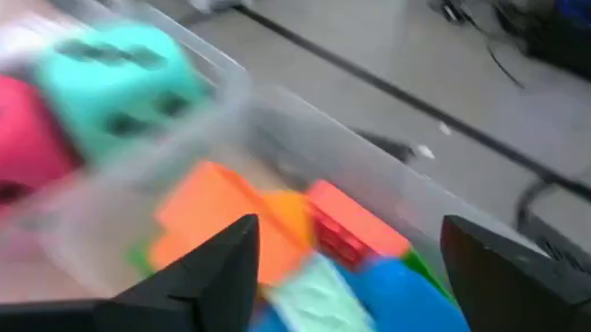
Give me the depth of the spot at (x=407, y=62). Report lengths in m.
1.718 metres
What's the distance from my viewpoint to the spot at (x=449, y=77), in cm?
165.1 centimetres
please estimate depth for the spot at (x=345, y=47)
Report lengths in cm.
178.3 centimetres
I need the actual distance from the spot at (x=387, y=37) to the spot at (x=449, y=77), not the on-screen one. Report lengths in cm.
39.7 centimetres
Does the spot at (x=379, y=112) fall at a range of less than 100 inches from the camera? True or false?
True
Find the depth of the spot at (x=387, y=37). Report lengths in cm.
184.7 centimetres
